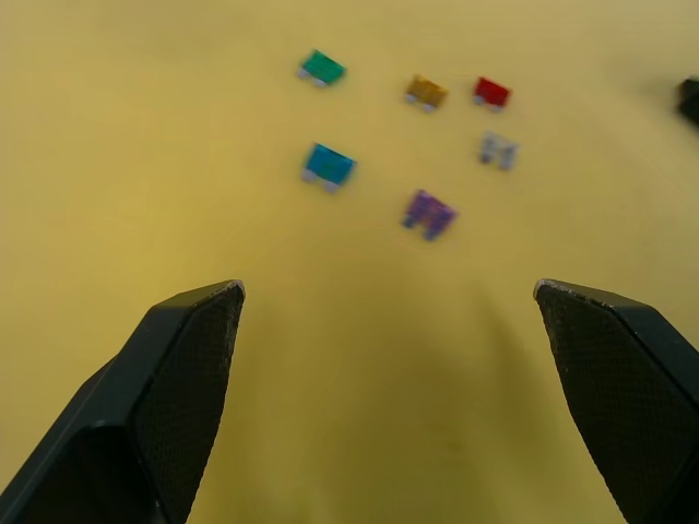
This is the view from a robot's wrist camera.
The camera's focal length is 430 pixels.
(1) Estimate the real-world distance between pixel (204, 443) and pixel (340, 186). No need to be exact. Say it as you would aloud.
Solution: Eleven centimetres.
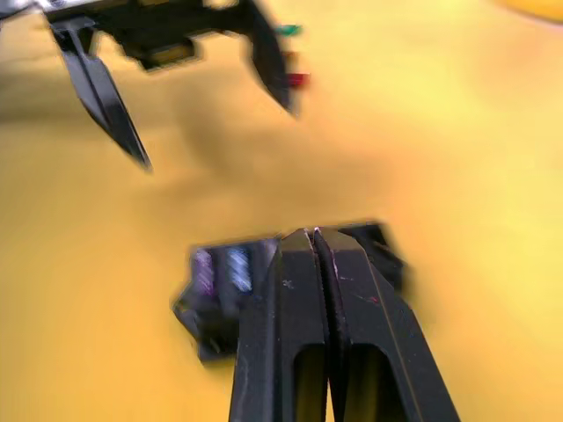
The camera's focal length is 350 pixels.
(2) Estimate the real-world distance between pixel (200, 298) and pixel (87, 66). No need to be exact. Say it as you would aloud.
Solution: Thirteen centimetres.
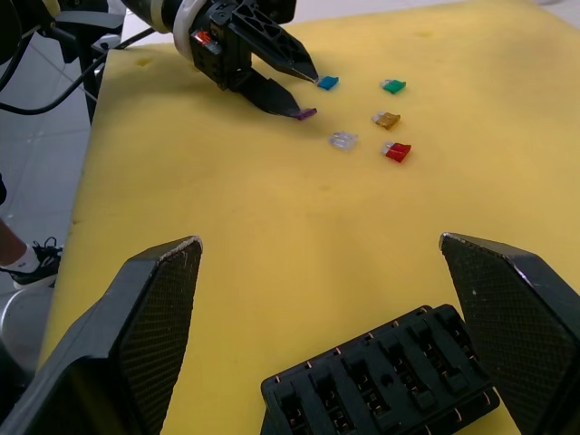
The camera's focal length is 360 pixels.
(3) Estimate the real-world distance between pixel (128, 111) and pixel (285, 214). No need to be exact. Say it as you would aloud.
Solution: Nineteen centimetres.
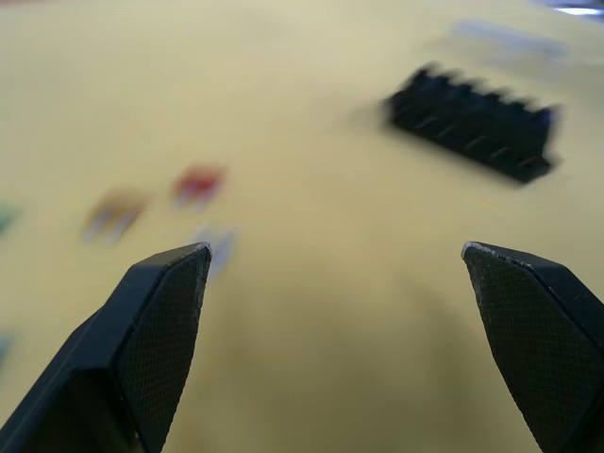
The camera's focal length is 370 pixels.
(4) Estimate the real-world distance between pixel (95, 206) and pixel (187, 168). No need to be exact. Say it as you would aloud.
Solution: Four centimetres.
